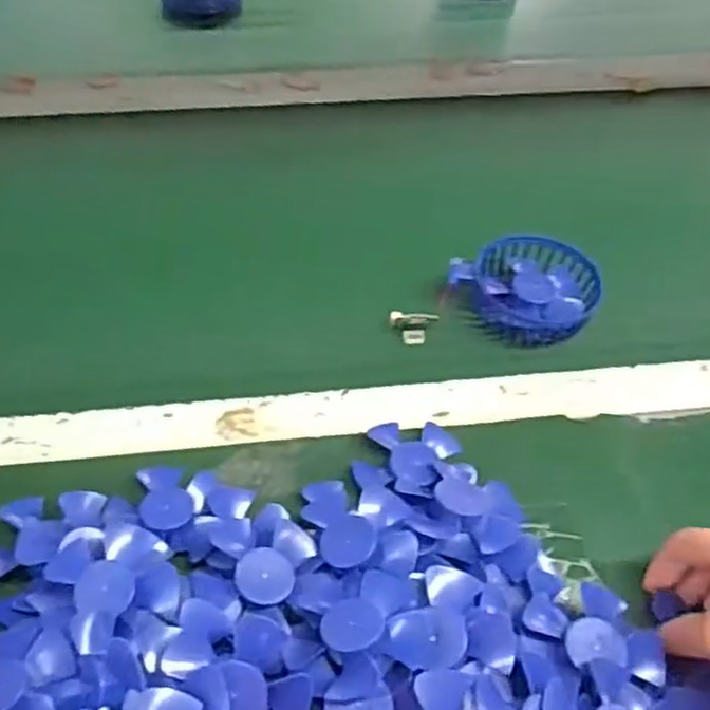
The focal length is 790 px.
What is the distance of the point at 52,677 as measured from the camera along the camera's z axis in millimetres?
348

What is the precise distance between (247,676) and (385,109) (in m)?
0.615

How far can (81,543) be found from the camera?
15.64 inches

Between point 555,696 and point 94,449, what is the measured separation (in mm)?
300

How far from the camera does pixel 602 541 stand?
0.471m

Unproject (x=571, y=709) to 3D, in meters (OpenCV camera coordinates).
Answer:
(0.101, 0.169, 0.370)

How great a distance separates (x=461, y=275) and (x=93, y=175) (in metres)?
0.410

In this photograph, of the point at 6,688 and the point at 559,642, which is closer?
the point at 6,688

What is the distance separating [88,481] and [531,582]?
0.860 ft

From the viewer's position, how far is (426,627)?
376mm

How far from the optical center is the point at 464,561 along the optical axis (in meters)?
0.429

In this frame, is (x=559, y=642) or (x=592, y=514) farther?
(x=592, y=514)

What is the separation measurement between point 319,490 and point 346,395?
8.5cm

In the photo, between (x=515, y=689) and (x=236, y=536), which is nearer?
(x=515, y=689)

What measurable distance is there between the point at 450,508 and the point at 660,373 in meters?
0.207

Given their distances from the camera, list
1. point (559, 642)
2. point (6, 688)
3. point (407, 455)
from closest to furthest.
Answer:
point (6, 688)
point (559, 642)
point (407, 455)

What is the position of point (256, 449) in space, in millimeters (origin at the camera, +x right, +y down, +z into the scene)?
(-63, 61, 485)

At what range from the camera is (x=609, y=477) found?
0.500m

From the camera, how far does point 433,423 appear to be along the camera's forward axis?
509 millimetres

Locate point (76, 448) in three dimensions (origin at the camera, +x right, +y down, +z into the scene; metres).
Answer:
(-0.177, 0.060, 0.477)

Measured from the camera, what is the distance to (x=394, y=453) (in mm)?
481

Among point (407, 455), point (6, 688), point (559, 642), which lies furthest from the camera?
point (407, 455)

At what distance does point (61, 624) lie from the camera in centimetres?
37.1
